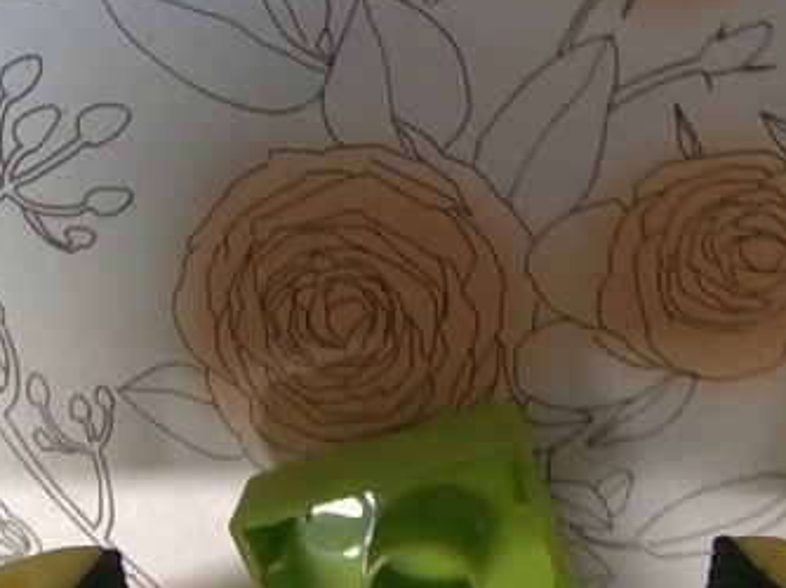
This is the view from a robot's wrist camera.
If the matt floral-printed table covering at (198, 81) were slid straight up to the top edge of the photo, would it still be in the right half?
No.
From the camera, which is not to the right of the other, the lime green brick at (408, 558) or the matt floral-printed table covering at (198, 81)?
The matt floral-printed table covering.
